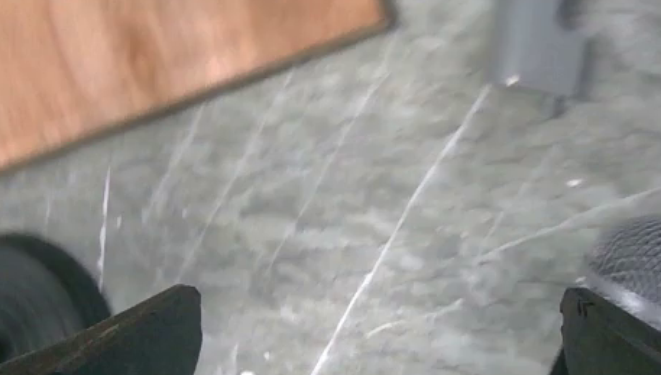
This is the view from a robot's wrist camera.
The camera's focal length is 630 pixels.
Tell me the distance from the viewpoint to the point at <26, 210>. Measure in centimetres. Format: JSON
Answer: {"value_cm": 33.2}
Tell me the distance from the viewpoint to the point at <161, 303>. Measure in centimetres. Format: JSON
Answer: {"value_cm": 13.3}
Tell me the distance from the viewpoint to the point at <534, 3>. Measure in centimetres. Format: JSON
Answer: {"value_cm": 21.7}
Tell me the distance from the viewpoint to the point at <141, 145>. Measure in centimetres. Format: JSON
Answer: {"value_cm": 30.5}
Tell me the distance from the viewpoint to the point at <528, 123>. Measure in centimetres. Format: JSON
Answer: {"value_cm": 24.0}
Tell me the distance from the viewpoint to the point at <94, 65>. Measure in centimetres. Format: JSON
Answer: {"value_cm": 29.3}
